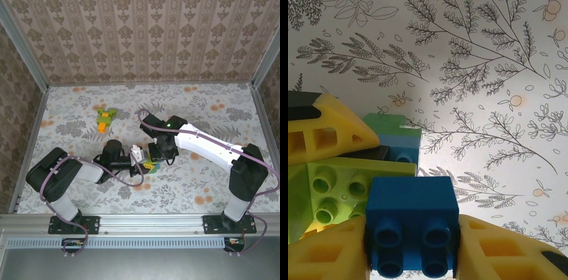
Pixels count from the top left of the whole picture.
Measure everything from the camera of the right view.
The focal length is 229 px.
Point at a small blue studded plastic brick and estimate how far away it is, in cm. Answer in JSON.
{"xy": [411, 204], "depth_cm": 7.9}
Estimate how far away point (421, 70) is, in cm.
18.4
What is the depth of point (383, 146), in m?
0.122
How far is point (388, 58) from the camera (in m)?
0.183
